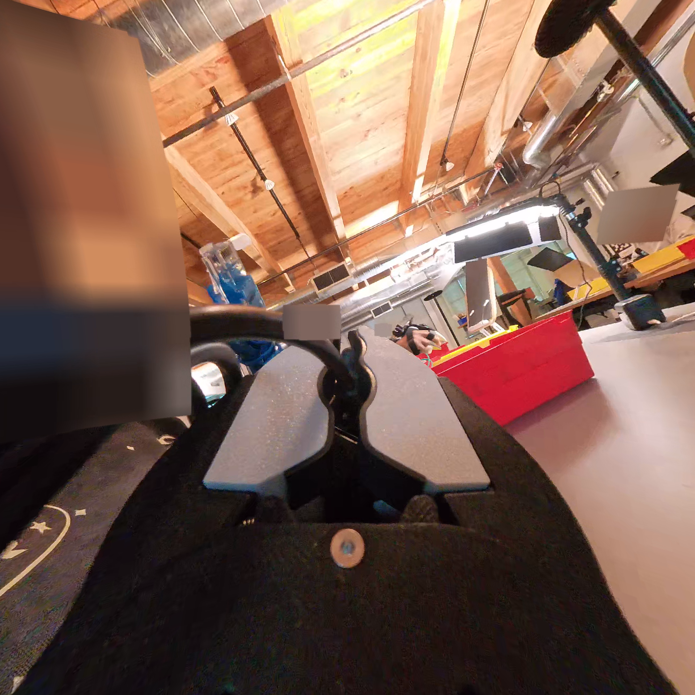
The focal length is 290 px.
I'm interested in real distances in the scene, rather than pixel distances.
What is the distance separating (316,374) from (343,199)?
184.99 inches

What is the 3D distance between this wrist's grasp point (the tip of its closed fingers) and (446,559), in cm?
10.7

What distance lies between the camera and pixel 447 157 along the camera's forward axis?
4.423 metres

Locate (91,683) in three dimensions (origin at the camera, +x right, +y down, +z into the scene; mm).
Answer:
(-32, 42, 37)

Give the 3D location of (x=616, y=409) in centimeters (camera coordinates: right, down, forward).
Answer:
(28.0, 6.5, 30.3)

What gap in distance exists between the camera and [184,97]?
2263 millimetres

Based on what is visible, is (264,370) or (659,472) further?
(659,472)

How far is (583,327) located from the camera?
9.495 ft

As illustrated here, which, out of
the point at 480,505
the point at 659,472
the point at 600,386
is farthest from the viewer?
the point at 600,386

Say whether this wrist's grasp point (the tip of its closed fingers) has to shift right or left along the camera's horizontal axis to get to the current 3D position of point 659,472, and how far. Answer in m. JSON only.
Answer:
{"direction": "right", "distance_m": 0.208}

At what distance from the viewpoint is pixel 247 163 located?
304.6 cm

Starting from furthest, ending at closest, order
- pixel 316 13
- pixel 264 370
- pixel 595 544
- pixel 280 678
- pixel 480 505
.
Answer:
pixel 316 13, pixel 595 544, pixel 264 370, pixel 480 505, pixel 280 678

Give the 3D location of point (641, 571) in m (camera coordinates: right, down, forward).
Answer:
(0.140, 0.107, 0.139)

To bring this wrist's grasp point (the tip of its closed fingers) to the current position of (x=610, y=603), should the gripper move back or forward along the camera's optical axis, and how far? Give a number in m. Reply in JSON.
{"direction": "back", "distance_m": 0.097}

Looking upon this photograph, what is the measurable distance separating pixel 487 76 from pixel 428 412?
4.754 m

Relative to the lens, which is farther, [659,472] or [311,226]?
[311,226]

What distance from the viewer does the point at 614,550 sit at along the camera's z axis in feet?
0.508

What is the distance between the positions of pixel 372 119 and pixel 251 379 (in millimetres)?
3989

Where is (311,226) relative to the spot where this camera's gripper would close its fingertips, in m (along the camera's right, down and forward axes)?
(-0.570, -1.888, 4.423)

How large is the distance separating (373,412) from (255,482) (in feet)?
0.114

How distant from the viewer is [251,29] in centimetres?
206.0

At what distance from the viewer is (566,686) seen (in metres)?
0.037

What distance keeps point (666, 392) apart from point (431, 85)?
347.7 centimetres

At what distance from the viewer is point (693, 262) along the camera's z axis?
4.908ft

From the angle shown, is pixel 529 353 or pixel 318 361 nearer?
pixel 318 361

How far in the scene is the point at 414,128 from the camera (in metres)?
3.324

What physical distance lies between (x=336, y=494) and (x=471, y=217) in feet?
18.739
